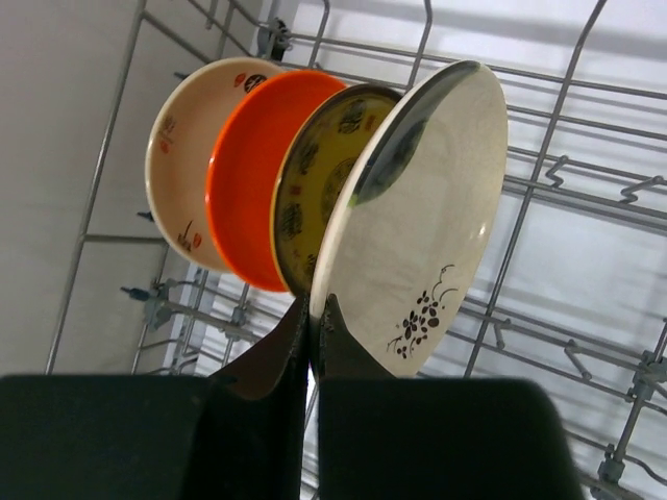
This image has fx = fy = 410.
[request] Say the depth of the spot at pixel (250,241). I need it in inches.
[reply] 10.4 inches
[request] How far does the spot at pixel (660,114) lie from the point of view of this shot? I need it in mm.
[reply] 295 millimetres
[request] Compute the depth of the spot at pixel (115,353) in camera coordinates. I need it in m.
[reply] 0.329 metres
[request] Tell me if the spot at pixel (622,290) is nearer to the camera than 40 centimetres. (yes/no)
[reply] yes
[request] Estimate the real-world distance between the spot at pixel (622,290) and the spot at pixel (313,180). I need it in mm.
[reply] 244 millimetres
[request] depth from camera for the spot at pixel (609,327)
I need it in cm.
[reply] 30.4 centimetres
